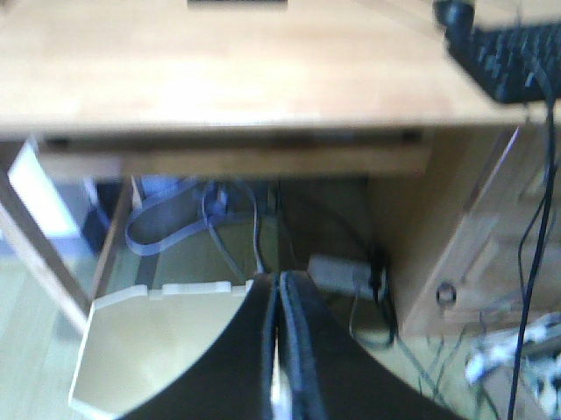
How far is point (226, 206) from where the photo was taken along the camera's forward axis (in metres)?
1.438

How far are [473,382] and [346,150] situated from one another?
2.582ft

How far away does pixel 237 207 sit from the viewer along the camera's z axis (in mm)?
1445

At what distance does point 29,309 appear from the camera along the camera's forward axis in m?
1.155

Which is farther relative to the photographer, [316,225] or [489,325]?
[316,225]

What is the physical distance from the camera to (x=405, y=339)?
45.10 inches

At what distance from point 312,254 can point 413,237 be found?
15.21 inches

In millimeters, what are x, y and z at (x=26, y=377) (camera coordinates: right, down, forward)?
(-606, 439, 1042)

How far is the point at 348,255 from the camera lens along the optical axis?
1331 mm

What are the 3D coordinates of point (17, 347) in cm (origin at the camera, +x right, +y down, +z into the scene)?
(-65.4, 38.3, 108.7)

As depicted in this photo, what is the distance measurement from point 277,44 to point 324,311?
0.641m

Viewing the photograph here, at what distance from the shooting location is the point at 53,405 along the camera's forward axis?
3.299 ft

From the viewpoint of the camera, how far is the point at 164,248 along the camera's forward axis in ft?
4.353

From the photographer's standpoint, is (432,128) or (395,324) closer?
(432,128)

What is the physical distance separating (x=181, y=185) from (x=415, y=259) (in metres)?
0.829

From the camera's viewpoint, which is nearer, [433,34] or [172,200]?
[433,34]

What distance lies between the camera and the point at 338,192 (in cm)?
150.7

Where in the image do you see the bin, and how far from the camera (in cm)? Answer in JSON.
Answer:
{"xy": [159, 340], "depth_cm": 78.3}
